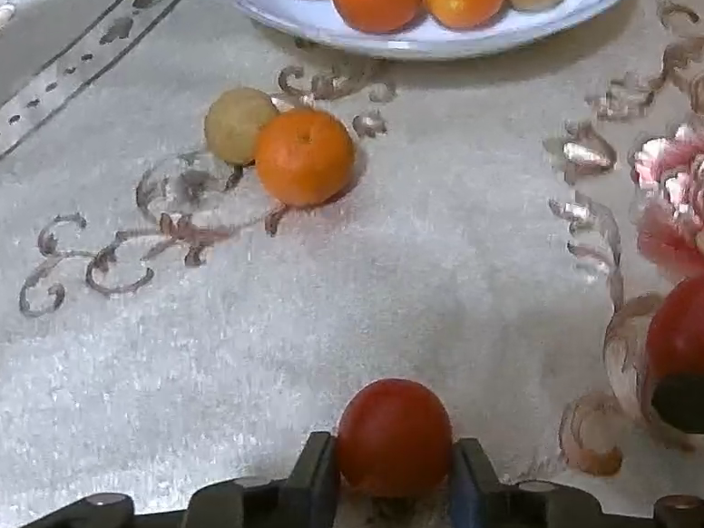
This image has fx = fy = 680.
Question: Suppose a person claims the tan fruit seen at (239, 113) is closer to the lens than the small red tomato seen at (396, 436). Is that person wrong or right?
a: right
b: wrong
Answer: b: wrong

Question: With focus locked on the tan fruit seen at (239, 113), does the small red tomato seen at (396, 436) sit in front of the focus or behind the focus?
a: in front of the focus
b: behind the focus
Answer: a: in front of the focus

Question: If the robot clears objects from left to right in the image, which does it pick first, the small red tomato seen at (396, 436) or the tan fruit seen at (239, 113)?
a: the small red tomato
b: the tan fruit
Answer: b: the tan fruit

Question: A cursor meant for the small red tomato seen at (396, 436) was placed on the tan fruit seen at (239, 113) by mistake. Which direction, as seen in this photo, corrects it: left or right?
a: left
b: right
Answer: b: right

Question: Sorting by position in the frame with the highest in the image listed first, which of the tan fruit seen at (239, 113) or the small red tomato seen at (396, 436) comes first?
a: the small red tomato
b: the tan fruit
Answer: b: the tan fruit

